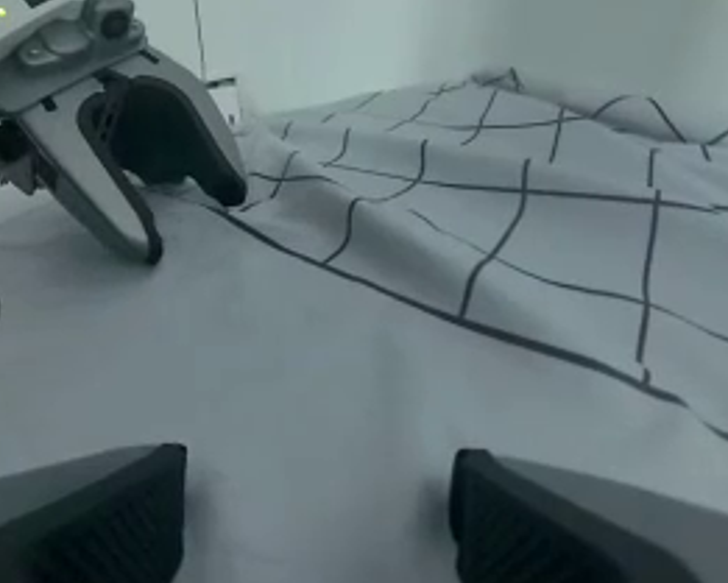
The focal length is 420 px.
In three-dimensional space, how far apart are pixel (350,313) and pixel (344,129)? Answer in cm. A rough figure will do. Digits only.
21

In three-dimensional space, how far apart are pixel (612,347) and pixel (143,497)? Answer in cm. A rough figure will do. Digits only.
15

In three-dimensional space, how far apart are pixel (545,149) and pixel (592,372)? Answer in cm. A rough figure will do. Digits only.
19

